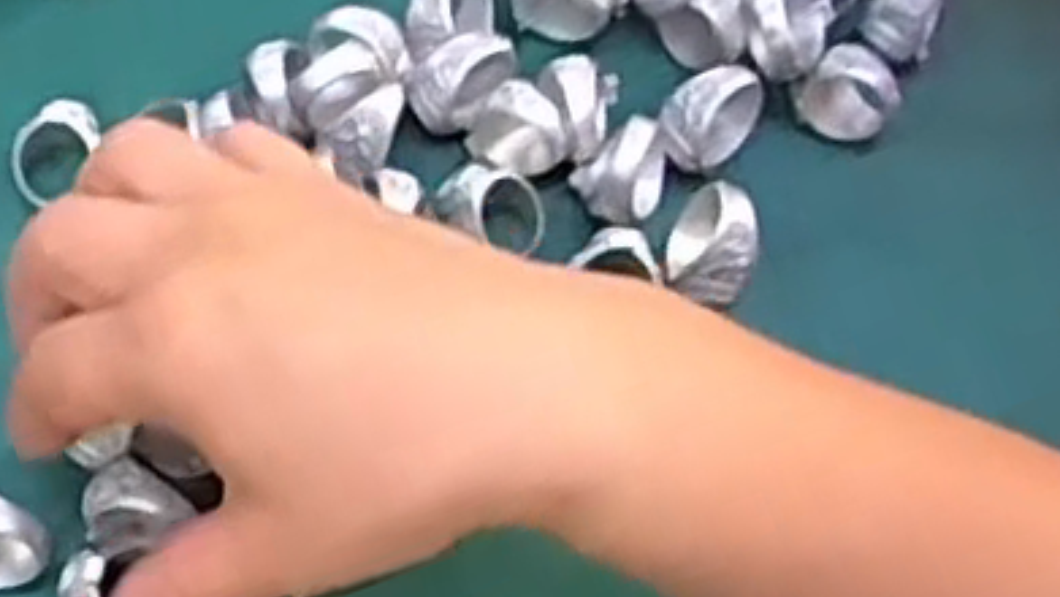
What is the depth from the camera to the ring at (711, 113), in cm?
41.7
